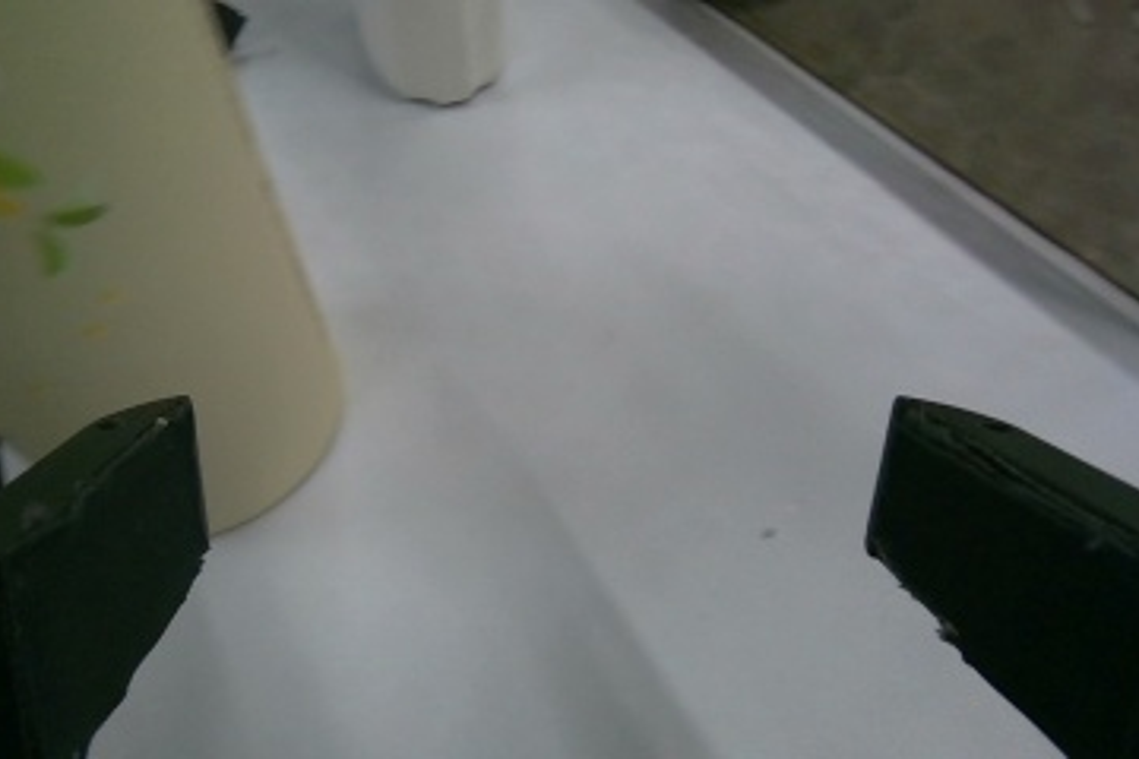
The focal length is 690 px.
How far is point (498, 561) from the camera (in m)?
0.171
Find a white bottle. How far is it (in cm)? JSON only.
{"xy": [431, 39], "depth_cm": 25.1}
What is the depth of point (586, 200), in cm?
23.8
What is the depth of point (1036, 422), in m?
0.181
